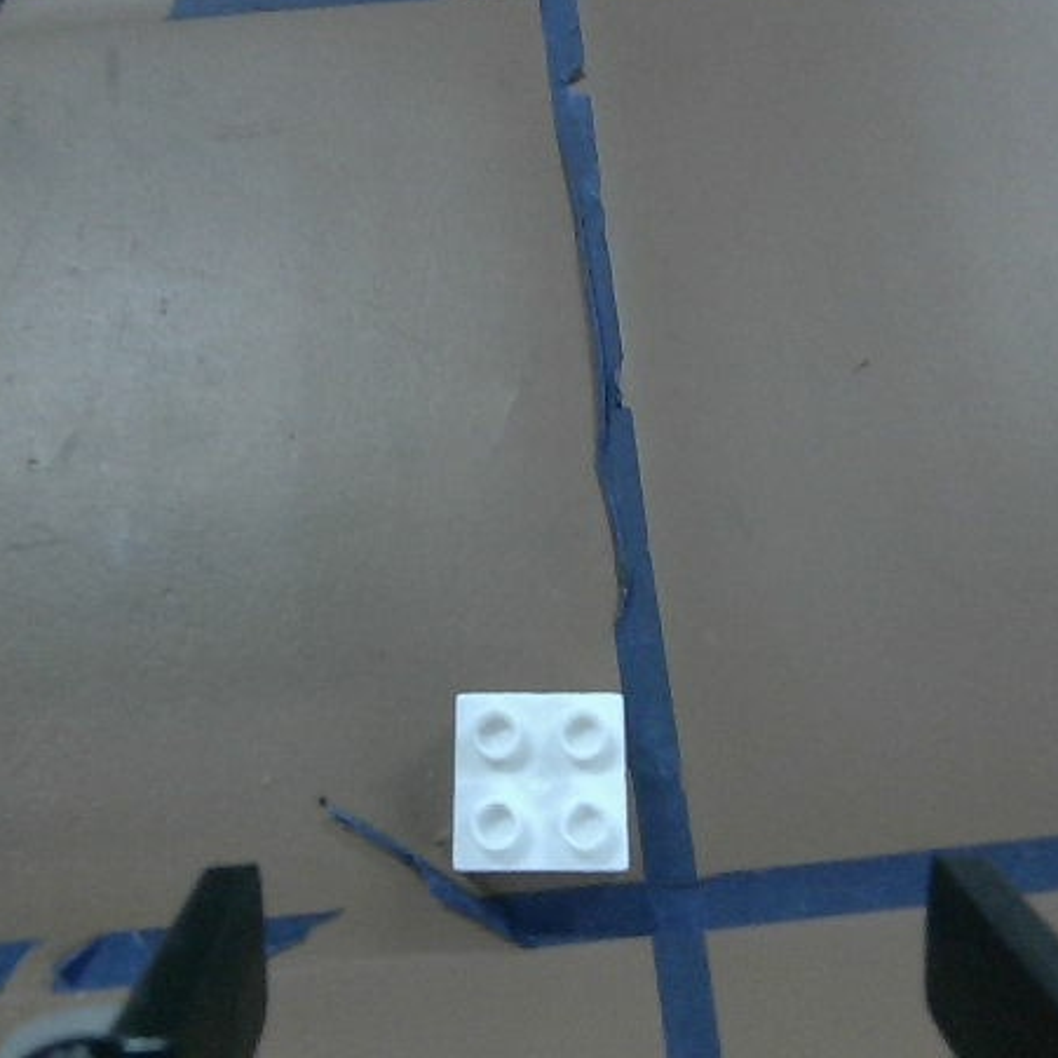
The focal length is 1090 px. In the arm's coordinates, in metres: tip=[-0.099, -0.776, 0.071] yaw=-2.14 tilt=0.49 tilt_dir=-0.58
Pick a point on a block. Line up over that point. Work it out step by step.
Block: pixel (538, 770)
Going straight down, the gripper lands at: (572, 899)
Gap right in the picture ≈ -0.006 m
Gap up in the picture ≈ 0.022 m
Picture right, in the arm's axes = (cos(yaw), sin(yaw)) = (cos(-2.14), sin(-2.14)) = (-0.539, -0.842)
Picture up, in the arm's axes = (-sin(yaw), cos(yaw)) = (0.842, -0.539)
Move = gap right × picture right + gap up × picture up = -0.006 × (-0.539, -0.842) + 0.022 × (0.842, -0.539) = (0.022, -0.007) m
Target = tip + move = (-0.099, -0.776) + (0.022, -0.007) = (-0.077, -0.783) m
Length of the move = √(0.022² + (-0.007)²) = 0.023 m
Lined up before moving (within 0.02 m)? 0.023 ≥ 0.02, so no
